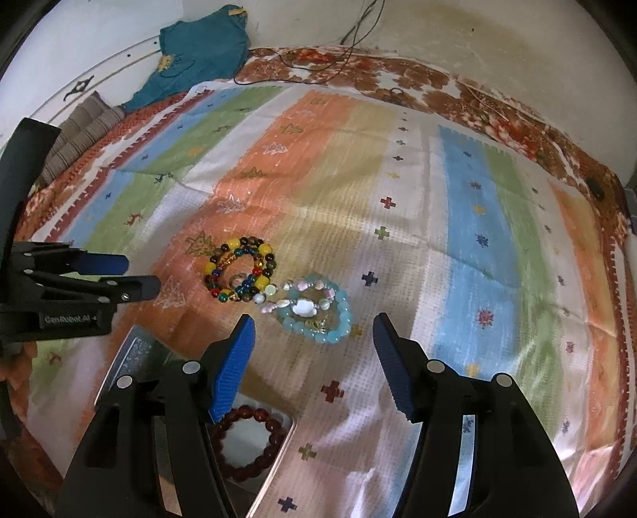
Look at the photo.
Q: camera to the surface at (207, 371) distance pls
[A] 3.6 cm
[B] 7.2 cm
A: [B] 7.2 cm
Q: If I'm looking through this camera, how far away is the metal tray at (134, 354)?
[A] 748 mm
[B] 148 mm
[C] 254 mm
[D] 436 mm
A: [B] 148 mm
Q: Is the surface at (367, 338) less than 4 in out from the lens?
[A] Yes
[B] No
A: [B] No
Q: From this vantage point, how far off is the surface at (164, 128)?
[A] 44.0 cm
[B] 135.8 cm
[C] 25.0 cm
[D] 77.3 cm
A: [A] 44.0 cm
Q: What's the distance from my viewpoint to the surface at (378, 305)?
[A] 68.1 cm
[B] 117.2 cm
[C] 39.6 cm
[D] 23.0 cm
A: [D] 23.0 cm
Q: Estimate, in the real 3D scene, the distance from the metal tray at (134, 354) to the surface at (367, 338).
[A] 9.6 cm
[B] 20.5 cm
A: [B] 20.5 cm
